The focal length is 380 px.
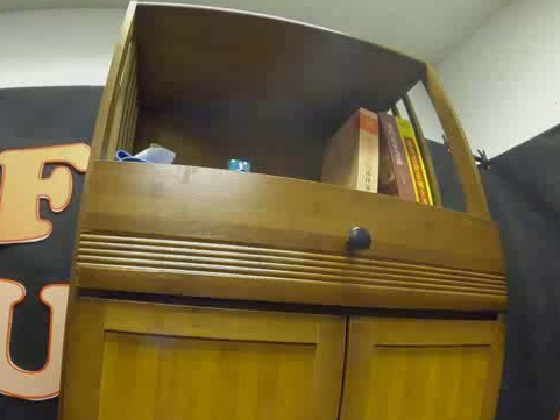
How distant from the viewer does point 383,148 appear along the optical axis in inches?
29.02

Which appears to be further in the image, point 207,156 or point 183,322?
point 207,156

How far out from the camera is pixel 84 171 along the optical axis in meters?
0.88

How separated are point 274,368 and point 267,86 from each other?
71.8 cm

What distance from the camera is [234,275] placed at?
0.36m

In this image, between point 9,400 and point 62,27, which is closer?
point 9,400

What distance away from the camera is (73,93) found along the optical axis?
1.04 m

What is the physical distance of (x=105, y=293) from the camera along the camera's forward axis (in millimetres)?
311

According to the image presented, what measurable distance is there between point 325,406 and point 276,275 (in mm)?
171

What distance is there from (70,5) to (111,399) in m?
2.41

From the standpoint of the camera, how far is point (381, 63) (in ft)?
2.53

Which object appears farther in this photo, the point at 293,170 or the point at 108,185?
the point at 293,170

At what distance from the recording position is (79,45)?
1.40m

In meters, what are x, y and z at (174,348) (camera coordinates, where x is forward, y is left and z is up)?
(0.316, 0.095, -0.148)

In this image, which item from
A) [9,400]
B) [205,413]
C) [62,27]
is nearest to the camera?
[205,413]

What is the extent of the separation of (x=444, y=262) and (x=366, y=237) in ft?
0.48

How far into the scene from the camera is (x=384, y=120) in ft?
2.57

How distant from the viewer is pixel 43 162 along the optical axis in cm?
85.6

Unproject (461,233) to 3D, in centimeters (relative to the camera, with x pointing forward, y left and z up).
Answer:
(50.5, -27.2, -2.3)

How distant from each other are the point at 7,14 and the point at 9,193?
1739 mm

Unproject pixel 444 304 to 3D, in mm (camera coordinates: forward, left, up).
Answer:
(447, -225, -122)

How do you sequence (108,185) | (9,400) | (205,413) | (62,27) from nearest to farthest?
(205,413)
(108,185)
(9,400)
(62,27)

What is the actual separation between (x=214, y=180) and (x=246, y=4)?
2205 mm
